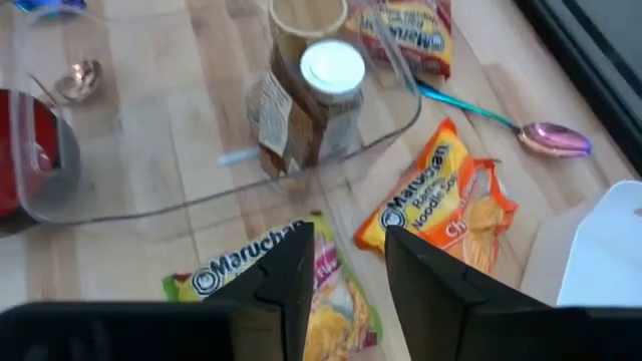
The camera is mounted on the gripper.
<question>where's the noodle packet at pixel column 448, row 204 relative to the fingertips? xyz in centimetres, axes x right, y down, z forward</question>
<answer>(9.4, 0.0, 15.7)</answer>
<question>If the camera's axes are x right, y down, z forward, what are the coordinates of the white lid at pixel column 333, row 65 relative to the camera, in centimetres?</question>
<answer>(0.8, -8.0, 22.5)</answer>
